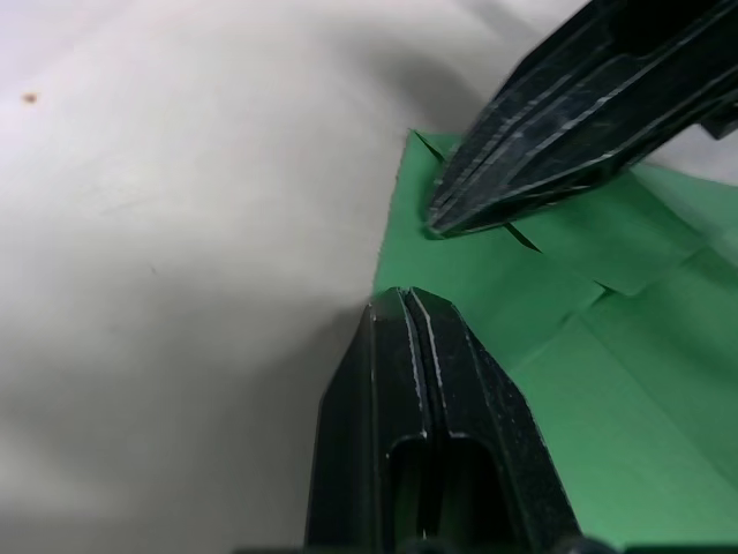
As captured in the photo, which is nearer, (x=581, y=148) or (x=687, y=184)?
(x=581, y=148)

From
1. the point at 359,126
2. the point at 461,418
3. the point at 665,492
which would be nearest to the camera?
the point at 461,418

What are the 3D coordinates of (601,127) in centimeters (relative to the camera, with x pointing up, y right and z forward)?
(3.0, 4.6, 9.0)

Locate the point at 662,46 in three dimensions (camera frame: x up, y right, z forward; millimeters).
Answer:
(44, 56, 86)

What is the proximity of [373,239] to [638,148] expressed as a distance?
0.207 ft

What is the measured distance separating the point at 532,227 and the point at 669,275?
0.118ft

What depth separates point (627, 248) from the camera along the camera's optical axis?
0.385 feet

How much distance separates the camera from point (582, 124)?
0.09 metres

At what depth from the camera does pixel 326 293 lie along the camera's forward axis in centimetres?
11.2

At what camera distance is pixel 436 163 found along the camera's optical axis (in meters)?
0.13

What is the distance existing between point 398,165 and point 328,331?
0.182 feet

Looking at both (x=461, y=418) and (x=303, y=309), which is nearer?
(x=461, y=418)

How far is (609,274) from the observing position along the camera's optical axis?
0.369 ft

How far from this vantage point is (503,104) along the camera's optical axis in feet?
0.33

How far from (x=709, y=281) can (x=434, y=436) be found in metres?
0.10

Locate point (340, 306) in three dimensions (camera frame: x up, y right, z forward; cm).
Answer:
(-0.7, -0.7, 11.1)

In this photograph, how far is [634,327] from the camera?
106mm

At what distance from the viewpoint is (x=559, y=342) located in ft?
0.33

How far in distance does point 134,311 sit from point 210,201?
0.119 ft

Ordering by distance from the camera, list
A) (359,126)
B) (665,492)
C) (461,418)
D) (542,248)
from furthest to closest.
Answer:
(359,126) > (542,248) > (665,492) > (461,418)

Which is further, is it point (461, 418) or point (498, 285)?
point (498, 285)

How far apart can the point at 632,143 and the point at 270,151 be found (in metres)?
0.10

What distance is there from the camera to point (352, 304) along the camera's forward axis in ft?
0.36
